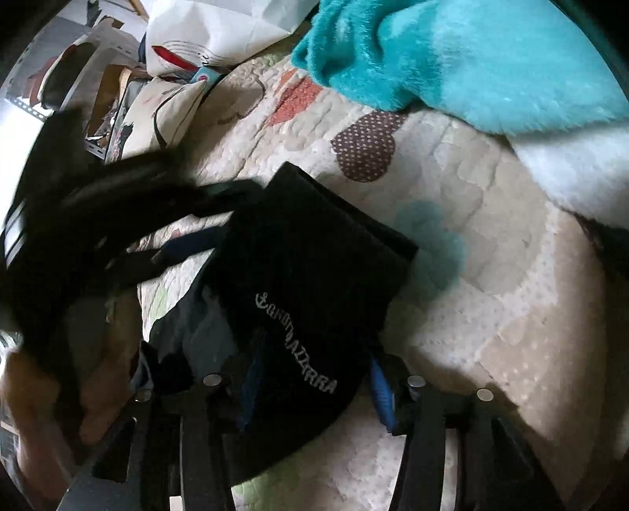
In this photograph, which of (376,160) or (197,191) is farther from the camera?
(376,160)

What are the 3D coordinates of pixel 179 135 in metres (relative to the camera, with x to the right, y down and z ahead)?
(-0.245, -0.252, 0.348)

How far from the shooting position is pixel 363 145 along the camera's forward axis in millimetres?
163

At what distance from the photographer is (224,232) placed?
0.552 ft

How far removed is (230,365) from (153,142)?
0.438 m

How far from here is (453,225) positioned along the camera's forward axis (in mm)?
106

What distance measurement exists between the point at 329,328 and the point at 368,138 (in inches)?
5.57

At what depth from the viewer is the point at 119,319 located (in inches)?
19.59

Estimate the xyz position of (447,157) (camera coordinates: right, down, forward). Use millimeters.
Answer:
(81, -68, 116)

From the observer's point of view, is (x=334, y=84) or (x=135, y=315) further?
(x=135, y=315)

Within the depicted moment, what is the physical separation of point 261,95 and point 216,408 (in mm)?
456

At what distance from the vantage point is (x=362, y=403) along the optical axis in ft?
0.350

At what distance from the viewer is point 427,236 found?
0.377 feet

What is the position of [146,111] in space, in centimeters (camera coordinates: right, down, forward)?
(-33.5, -32.4, 32.4)

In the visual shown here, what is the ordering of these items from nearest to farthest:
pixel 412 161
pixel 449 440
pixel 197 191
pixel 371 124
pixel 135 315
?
pixel 449 440, pixel 197 191, pixel 412 161, pixel 371 124, pixel 135 315

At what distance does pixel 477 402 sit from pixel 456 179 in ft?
0.363

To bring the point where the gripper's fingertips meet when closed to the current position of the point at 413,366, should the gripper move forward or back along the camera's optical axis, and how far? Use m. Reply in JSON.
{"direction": "back", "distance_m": 0.031}

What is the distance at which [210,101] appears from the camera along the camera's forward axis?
0.411 meters

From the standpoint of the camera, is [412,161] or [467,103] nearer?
[467,103]

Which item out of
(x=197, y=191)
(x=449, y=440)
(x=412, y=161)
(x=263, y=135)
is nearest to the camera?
(x=449, y=440)

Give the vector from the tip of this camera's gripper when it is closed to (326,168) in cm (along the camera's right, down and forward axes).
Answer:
(1.1, -11.9, 5.4)

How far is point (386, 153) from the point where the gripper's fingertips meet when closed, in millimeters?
129

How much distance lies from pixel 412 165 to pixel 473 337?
0.346 ft

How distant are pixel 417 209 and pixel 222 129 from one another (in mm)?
416

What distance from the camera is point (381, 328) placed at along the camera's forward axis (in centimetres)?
11.4

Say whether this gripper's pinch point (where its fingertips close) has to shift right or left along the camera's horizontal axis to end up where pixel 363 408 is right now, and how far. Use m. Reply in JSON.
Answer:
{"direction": "right", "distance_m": 0.025}

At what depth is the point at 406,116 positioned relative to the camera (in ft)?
0.461
